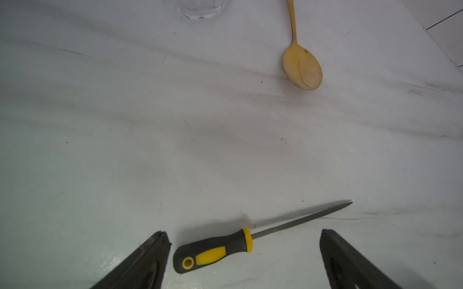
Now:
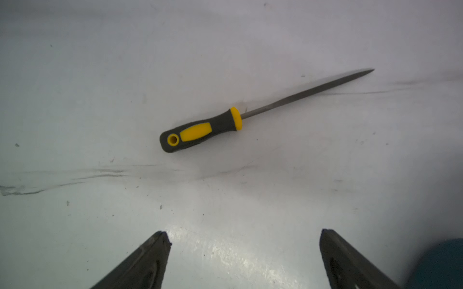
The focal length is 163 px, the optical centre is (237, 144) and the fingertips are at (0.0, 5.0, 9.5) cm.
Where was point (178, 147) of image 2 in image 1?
[191, 269]
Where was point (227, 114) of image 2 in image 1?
[239, 235]
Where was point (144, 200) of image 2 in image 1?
out of view
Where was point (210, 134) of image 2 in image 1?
[223, 257]
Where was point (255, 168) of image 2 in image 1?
[255, 281]
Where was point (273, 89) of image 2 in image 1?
[279, 211]
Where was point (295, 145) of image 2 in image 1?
[291, 260]
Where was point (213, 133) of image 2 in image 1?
[226, 255]
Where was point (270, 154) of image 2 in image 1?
[269, 268]
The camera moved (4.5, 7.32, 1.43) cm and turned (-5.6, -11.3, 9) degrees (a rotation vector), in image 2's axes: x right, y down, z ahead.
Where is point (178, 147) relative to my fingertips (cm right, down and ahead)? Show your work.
In image 1: (191, 269)
Lens distortion: small, but non-square pixels can throw off triangulation
Estimated depth: about 11.5 cm
Right of the camera = (x - centre x) * depth / focal length = (178 - 237) * 11.5 / 163 = -4.2 cm
Down from the camera = (y - centre y) * depth / focal length = (147 - 144) * 11.5 / 163 = 0.2 cm
From the fingertips = (right, down, depth) - fingertips = (-4.2, 0.2, 11.5) - (0.0, 5.0, 9.5) = (-4.2, -4.8, 2.0) cm
If I closed now, would that point be between the fingertips? no
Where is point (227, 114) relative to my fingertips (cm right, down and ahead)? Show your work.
In image 1: (239, 235)
Lens distortion: small
Corrected for the turn = (239, 235) rotated by (5.6, 11.3, -9) degrees = (284, 214)
Shift in y = 214 - 114 = 100 px
Pixels from centre = 214 - 144 = 70 px
Depth = (focal length * move down - pixels from centre * move ahead) / shift = (163 * 7.32 - 70 * 1.43) / 100 = (1193.16 - 100.1) / 100 = 1093.06 / 100 = 10.9 cm
Right of the camera = (x - centre x) * depth / focal length = (227 - 237) * 10.9 / 163 = -0.7 cm
Down from the camera = (y - centre y) * depth / focal length = (114 - 144) * 10.9 / 163 = -2.0 cm
From the fingertips = (right, down, depth) - fingertips = (-0.7, -2.0, 10.9) - (0.0, 5.0, 9.5) = (-0.7, -7.0, 1.4) cm
If I closed now, would that point be between the fingertips? no
